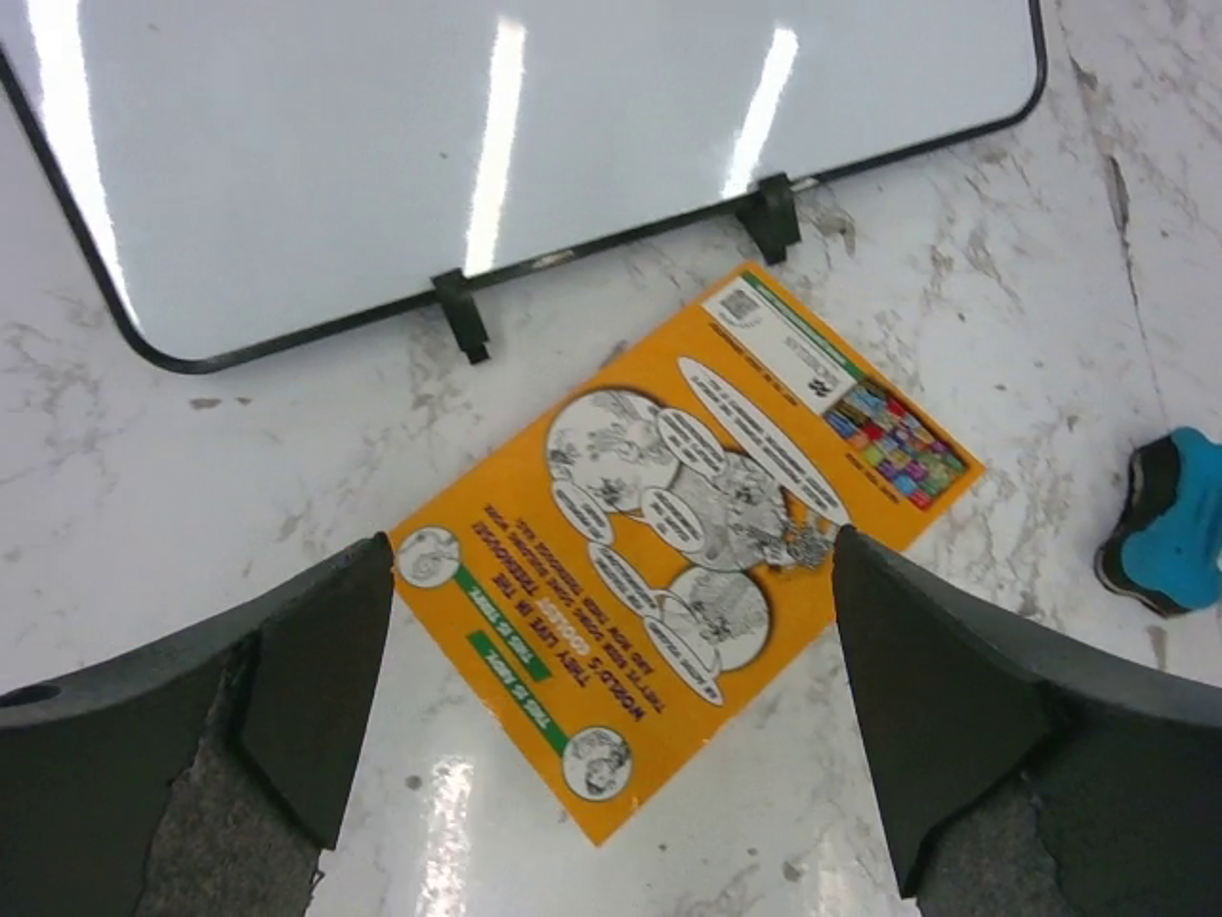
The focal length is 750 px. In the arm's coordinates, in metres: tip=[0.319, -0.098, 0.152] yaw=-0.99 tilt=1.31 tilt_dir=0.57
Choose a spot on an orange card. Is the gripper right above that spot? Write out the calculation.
Orange card: pixel (688, 537)
Spot straight below the gripper: (603, 657)
Error right in the picture ≈ 0.030 m
Error up in the picture ≈ 0.042 m
Picture right, in the arm's axes = (cos(yaw), sin(yaw)) = (cos(-0.99), sin(-0.99)) = (0.549, -0.836)
Picture up, in the arm's axes = (-sin(yaw), cos(yaw)) = (0.836, 0.549)
Move = error right · picture right + error up · picture up = 0.030 · (0.549, -0.836) + 0.042 · (0.836, 0.549) = (0.052, -0.002) m
Goal = tip + move = (0.319, -0.098) + (0.052, -0.002) = (0.371, -0.100) m
Distance to move = √(0.052² + (-0.002)²) = 0.052 m
Lined up (within 0.02 m)? 0.052 ≥ 0.02, so no
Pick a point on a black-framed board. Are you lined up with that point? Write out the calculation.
Black-framed board: pixel (478, 136)
Spot straight below the gripper: (603, 657)
Error right in the picture ≈ -0.052 m
Error up in the picture ≈ 0.194 m
Picture right, in the arm's axes = (cos(yaw), sin(yaw)) = (cos(-0.99), sin(-0.99)) = (0.549, -0.836)
Picture up, in the arm's axes = (-sin(yaw), cos(yaw)) = (0.836, 0.549)
Move = error right · picture right + error up · picture up = -0.052 · (0.549, -0.836) + 0.194 · (0.836, 0.549) = (0.134, 0.150) m
Goal = tip + move = (0.319, -0.098) + (0.134, 0.150) = (0.453, 0.052) m
Distance to move = √(0.134² + 0.150²) = 0.201 m
Lined up (within 0.02 m)? 0.201 ≥ 0.02, so no
